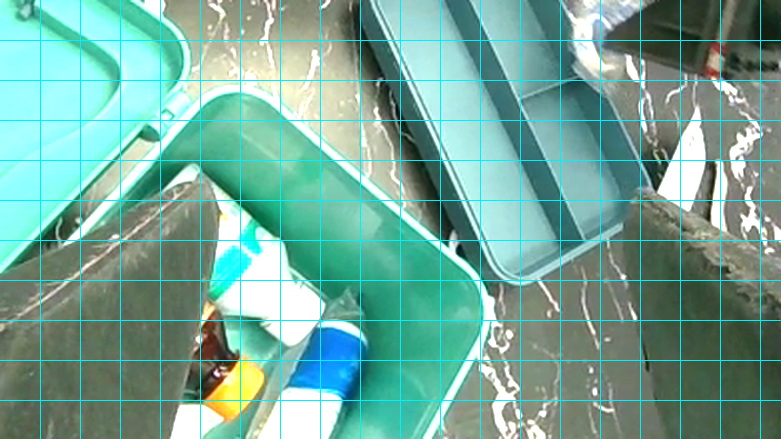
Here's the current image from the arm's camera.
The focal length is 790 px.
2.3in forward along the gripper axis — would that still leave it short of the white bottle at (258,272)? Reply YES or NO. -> YES
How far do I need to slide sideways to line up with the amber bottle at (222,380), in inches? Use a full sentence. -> The side offset from the fingertips to the amber bottle at (222,380) works out to 3.6in to the left.
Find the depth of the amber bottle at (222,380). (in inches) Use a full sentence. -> In camera coordinates, the amber bottle at (222,380) has a depth of 14.1in.
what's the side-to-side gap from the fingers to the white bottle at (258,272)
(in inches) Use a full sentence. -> The arm's lateral step to align the jaws with the white bottle at (258,272) is 3.1in to the left.
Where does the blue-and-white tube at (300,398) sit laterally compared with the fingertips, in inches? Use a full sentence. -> Measured sideways from the fingers, the position of the blue-and-white tube at (300,398) is 2.2in to the left.
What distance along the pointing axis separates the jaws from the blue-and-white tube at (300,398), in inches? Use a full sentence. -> The gripper's remaining advance to be level with the blue-and-white tube at (300,398) is 1.9in.
